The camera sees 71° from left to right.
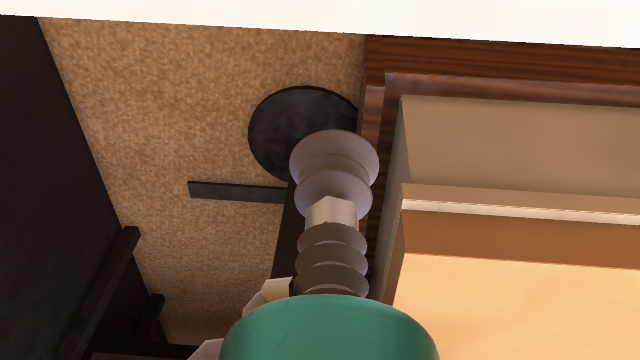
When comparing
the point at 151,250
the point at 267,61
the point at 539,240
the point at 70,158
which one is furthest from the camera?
the point at 151,250

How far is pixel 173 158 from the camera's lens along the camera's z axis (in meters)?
1.437

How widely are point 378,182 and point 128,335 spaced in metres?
1.285

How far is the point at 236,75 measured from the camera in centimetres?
122.0

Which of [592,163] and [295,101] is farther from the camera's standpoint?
[295,101]

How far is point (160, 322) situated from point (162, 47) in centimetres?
144.3

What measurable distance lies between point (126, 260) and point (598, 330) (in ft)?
4.704

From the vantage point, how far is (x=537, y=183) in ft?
2.504

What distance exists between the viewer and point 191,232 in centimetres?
167.5

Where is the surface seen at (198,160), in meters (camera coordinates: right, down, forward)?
(-0.388, -0.062, 1.435)

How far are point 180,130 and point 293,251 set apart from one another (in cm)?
60.6

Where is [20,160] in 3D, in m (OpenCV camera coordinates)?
(-0.751, -0.049, 1.126)

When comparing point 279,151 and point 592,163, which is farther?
point 279,151

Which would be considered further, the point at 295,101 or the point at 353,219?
the point at 295,101

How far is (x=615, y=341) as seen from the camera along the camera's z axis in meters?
0.757

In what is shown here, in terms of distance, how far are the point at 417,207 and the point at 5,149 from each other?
0.983 metres

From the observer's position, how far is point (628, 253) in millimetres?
653

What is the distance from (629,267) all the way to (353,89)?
776 millimetres

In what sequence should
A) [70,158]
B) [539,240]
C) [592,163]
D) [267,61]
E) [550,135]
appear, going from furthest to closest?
[70,158], [267,61], [550,135], [592,163], [539,240]

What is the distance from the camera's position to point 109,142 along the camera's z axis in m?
1.412

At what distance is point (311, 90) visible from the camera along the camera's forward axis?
3.971 feet

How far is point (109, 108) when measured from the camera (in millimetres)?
1325

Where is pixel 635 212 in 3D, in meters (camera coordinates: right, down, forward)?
(0.484, 0.050, 0.688)
